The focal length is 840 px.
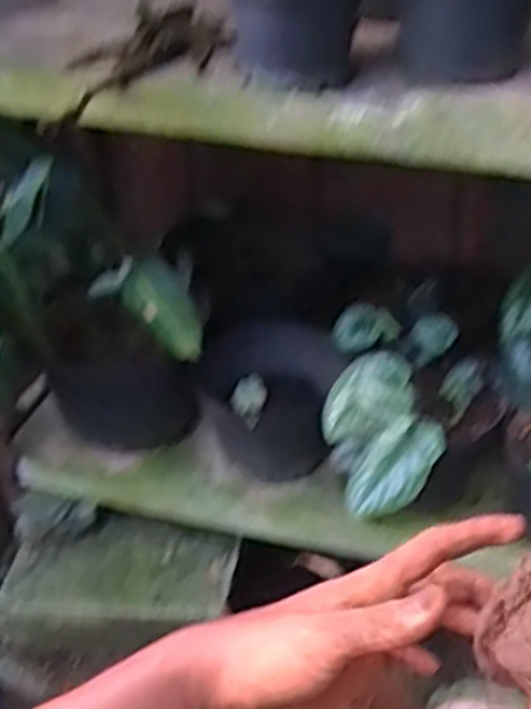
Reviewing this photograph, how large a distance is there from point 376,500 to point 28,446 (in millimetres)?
498

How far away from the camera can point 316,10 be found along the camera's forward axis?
66.5 cm

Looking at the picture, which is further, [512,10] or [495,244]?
[495,244]

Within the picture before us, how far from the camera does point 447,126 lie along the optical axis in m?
0.636

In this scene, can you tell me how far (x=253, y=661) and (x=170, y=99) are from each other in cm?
49.1

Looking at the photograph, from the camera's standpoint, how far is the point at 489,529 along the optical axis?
42.5cm

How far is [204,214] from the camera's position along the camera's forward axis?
1103mm

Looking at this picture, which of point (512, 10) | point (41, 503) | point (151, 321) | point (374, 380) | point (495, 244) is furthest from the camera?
point (495, 244)

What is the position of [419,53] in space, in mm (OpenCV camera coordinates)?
(122, -234, 692)

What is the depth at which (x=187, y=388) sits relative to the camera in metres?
0.986

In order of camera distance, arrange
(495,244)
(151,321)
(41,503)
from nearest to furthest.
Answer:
(151,321) < (41,503) < (495,244)

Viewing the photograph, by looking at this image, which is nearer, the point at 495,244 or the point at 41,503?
the point at 41,503

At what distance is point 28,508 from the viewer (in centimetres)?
100.6

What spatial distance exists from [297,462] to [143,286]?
0.868 ft

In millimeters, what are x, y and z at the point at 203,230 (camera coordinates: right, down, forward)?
(-79, -156, 1116)

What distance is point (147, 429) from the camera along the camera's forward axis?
39.42 inches

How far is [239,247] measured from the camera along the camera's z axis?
51.12 inches

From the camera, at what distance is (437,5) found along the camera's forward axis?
2.162ft

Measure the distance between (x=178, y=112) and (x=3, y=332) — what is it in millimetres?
292

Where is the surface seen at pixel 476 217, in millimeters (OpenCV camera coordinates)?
(284, -180, 1148)

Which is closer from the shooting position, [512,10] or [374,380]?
[512,10]

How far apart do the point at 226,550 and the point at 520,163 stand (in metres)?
0.587

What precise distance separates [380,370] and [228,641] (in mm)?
444
